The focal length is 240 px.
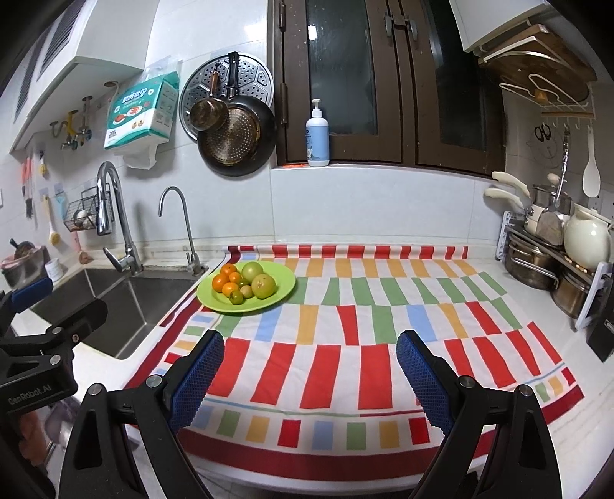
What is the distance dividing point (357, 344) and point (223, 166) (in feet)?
1.75

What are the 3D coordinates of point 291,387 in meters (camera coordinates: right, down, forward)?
(-0.025, 0.161, 0.280)

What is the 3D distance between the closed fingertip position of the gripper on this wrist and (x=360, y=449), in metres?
0.18

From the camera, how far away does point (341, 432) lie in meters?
0.21

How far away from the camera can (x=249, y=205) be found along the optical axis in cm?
63.6

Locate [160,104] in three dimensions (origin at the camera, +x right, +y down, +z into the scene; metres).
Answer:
(-0.408, -0.435, 0.437)

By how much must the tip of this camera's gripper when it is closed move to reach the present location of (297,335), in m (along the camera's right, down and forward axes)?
(-0.023, 0.080, 0.247)

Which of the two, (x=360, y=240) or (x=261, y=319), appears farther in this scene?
(x=360, y=240)

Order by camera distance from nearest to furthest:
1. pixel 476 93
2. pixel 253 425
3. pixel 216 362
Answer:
pixel 216 362, pixel 253 425, pixel 476 93

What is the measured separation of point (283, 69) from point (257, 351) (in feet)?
2.39

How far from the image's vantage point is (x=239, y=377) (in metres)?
0.29

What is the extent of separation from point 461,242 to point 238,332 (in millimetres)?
658

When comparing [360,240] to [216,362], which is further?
[360,240]

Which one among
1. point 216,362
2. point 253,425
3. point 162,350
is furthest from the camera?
point 162,350

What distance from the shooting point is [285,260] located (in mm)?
650

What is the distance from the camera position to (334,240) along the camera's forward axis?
2.150 feet

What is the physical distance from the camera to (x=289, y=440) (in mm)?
207

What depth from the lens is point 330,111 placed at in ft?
1.89

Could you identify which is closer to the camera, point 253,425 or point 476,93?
point 253,425

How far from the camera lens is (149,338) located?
352 millimetres

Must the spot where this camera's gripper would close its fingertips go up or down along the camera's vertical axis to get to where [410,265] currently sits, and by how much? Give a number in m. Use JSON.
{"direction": "up", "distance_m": 0.033}

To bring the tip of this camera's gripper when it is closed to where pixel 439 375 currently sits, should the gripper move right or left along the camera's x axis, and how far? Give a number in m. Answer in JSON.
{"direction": "right", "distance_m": 0.046}

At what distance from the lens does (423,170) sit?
1.907ft

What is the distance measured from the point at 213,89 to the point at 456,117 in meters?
0.71

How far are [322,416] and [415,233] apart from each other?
1.811ft

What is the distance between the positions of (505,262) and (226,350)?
0.79 m

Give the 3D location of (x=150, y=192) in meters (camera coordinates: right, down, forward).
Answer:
(-0.536, -0.240, 0.634)
